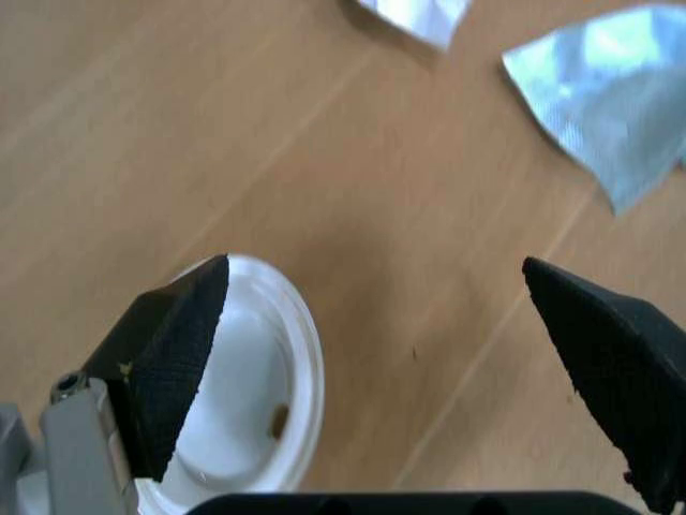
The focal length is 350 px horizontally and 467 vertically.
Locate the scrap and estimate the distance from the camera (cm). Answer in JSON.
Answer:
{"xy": [599, 87], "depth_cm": 18.4}

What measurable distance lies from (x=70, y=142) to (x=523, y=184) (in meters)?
0.28

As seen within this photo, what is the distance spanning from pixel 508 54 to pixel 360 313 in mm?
153

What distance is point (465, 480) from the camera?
147 mm

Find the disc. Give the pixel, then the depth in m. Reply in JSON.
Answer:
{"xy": [257, 418], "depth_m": 0.153}

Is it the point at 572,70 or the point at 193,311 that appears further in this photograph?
the point at 572,70

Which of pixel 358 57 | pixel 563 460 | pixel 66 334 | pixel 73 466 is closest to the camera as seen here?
pixel 73 466

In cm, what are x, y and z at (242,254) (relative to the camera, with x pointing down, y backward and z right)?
(-0.2, -18.6, -5.1)

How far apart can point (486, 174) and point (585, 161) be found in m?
0.05

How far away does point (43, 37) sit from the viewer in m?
0.25

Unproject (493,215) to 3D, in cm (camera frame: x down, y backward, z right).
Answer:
(-1.8, -18.2, 8.3)

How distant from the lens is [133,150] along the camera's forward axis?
21.4 centimetres

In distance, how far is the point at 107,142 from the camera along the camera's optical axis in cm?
21.8

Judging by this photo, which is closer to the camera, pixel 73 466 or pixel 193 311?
pixel 73 466

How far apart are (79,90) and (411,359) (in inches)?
10.02

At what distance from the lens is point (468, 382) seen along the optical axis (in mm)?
158

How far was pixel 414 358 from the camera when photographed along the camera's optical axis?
16.4cm

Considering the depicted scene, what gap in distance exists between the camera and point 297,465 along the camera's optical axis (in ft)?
0.48

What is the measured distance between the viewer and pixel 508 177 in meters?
0.19
